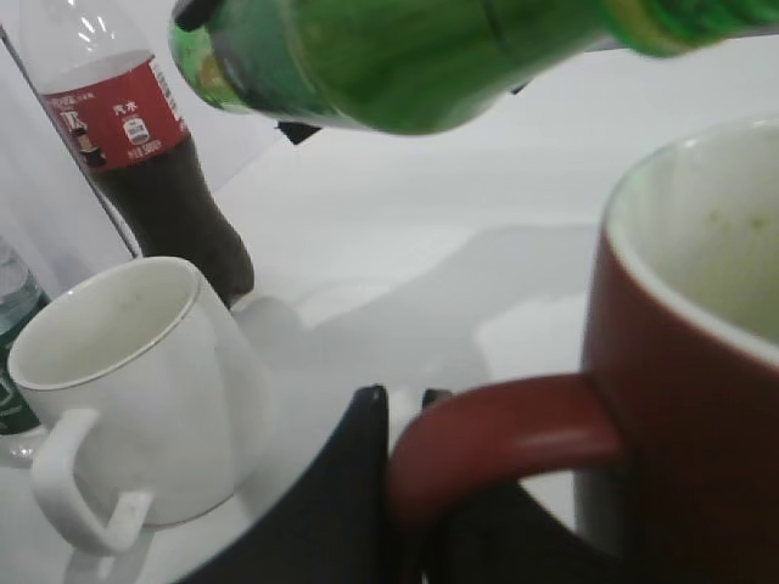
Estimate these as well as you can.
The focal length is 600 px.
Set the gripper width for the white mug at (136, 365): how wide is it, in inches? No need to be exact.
approximately 4 in
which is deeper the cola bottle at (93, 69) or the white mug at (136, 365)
the cola bottle
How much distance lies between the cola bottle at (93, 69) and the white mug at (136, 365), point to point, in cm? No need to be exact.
approximately 18 cm
